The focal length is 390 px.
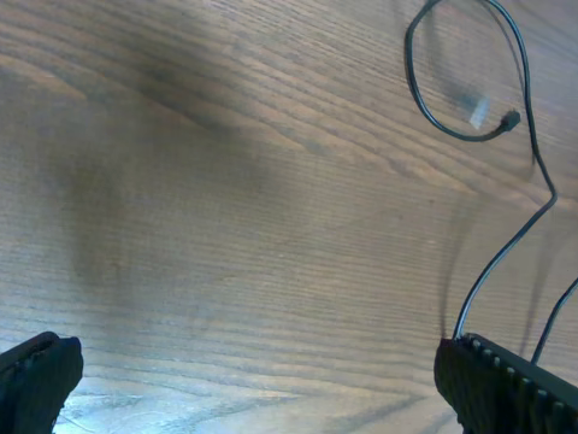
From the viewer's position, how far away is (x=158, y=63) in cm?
26.8

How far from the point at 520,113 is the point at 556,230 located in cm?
12.9

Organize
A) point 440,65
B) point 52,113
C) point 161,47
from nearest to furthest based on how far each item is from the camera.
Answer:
point 52,113
point 161,47
point 440,65

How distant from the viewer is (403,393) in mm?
318

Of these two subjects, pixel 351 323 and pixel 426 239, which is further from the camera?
pixel 426 239

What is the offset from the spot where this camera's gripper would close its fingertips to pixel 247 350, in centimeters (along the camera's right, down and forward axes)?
(-2.1, 5.8, 17.3)

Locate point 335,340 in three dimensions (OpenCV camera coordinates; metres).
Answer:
(0.034, 0.093, 0.298)

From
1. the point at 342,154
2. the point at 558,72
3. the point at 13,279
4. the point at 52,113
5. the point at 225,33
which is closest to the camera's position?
the point at 13,279

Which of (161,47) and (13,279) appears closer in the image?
(13,279)

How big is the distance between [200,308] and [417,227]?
19.9 cm

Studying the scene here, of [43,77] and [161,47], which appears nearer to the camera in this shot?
[43,77]

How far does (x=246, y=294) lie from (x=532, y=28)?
1.487ft

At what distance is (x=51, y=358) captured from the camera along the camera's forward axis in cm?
8.5

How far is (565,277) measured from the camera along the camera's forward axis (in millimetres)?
423

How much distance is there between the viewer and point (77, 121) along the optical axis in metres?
0.240

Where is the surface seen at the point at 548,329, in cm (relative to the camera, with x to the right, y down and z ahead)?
(25.3, 11.0, 39.8)

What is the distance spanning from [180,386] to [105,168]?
14.8 cm

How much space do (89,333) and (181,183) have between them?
0.110m

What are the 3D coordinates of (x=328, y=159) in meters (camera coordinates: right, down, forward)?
(0.031, -0.046, 0.318)

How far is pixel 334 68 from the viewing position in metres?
0.334

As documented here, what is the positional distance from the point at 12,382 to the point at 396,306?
29.4cm

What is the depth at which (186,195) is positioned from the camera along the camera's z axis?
26.4 cm

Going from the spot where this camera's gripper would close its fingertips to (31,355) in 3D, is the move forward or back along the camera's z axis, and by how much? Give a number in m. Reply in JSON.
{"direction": "back", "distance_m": 0.017}

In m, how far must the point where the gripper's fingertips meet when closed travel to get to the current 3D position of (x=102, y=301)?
0.175

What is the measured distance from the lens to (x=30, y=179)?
0.736ft

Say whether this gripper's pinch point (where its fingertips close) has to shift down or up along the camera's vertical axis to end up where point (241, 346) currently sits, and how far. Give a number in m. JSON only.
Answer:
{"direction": "down", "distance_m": 0.055}

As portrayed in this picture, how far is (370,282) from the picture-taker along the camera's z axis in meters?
0.318
